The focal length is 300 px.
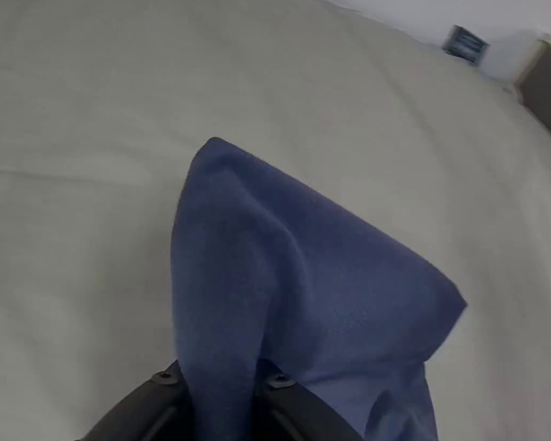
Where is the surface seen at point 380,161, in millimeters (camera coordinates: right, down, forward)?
(124, -68, 345)

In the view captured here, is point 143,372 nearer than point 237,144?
Yes

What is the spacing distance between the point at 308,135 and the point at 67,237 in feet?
0.84

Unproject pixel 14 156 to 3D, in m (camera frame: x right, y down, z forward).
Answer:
(-0.235, -0.061, 0.205)

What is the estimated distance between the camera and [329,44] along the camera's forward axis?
515 mm

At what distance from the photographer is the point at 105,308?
0.18 meters

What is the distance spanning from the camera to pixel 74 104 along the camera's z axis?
257mm

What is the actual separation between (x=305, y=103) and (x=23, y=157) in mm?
317

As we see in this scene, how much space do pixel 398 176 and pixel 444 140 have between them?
0.18m

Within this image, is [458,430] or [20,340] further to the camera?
[458,430]

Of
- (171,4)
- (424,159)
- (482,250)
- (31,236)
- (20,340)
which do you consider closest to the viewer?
(20,340)

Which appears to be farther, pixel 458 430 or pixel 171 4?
pixel 171 4

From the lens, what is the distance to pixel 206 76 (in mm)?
336

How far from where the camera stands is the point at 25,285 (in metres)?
0.16

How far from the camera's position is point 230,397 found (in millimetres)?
89

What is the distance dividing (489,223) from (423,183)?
127mm

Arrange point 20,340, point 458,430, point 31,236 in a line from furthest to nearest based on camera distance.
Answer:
point 458,430 > point 31,236 > point 20,340

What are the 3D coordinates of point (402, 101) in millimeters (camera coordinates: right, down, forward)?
(216, -195, 462)

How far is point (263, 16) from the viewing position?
1.674ft

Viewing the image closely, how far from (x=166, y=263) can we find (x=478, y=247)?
355mm

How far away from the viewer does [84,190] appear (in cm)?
21.5

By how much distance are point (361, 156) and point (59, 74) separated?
371mm

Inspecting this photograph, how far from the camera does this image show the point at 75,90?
26.7cm
